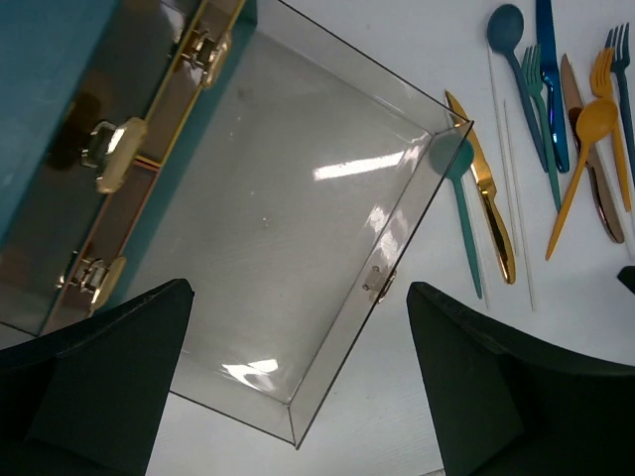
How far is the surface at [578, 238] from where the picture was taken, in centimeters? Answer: The surface at [578, 238] is at a depth of 42.7 centimeters.
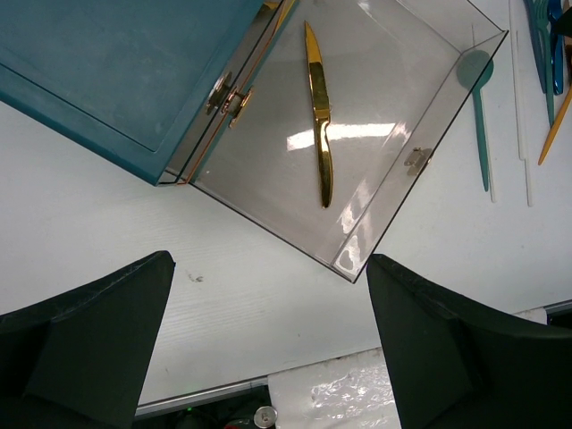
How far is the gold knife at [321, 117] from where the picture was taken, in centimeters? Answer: The gold knife at [321, 117] is at a depth of 41.2 centimeters.
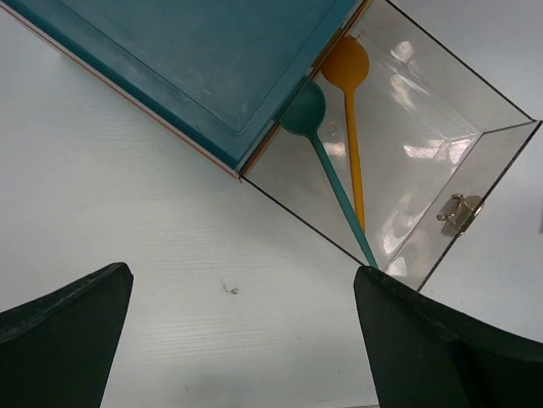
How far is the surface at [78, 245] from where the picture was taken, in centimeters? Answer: The surface at [78, 245] is at a depth of 41.0 centimeters.
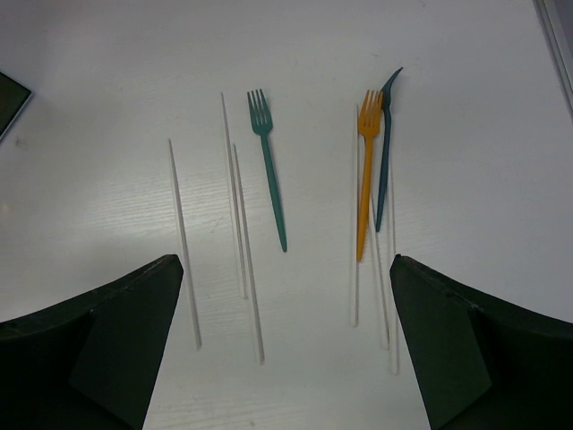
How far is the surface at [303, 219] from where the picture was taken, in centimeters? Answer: The surface at [303, 219] is at a depth of 37.0 centimeters.
